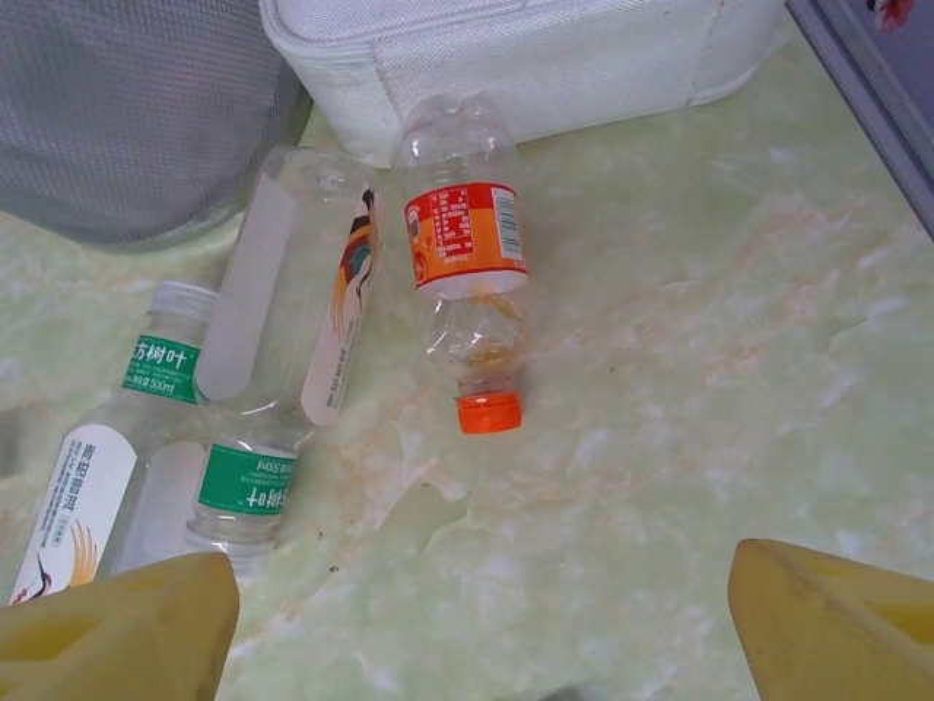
- Report the distance the orange-capped bottle at pixel column 464, row 278 lies ahead of the fingertips along the gripper's heading.
A: 6.1cm
B: 12.2cm
C: 17.2cm
D: 8.6cm
- C
- Lateral shift needed to align the end effector with the orange-capped bottle at pixel column 464, row 278?
- 0.5cm to the left
